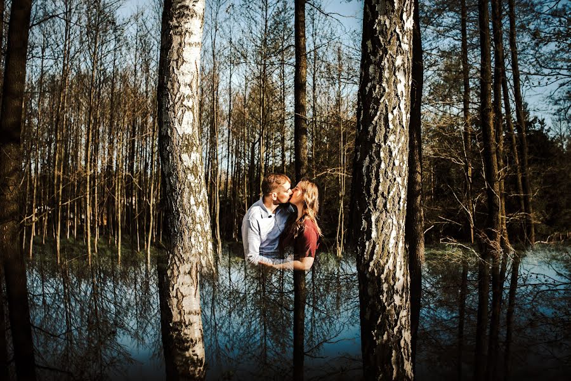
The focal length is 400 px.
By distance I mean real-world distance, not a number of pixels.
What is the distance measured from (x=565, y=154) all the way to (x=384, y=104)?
17282 mm

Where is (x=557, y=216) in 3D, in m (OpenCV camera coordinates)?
(10.57, 1.02, 15.47)

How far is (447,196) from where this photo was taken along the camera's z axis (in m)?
15.5

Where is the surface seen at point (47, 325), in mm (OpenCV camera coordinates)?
(-2986, 1690, 4988)

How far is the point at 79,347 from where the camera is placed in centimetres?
411

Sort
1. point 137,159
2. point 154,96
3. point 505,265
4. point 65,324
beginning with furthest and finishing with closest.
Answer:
point 137,159 > point 154,96 > point 505,265 > point 65,324

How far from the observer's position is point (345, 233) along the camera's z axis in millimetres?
12508

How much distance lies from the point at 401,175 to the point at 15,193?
7345 mm

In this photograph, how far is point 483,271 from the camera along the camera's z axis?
8609 mm

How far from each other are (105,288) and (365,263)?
5612 mm

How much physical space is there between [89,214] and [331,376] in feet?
30.3

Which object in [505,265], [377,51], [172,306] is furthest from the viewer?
[505,265]

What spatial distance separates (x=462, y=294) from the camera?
6402mm

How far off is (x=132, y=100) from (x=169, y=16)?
32.9 ft

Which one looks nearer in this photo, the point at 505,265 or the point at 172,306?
the point at 172,306

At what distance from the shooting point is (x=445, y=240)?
51.3ft

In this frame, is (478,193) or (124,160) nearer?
(478,193)

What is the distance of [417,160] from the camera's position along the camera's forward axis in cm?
793

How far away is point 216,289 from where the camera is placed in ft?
21.4

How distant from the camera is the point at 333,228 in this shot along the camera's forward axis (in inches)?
623

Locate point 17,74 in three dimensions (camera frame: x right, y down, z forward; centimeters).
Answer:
(-508, -220, 755)

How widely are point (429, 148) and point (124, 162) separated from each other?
12.3m

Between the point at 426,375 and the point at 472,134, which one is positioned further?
the point at 472,134
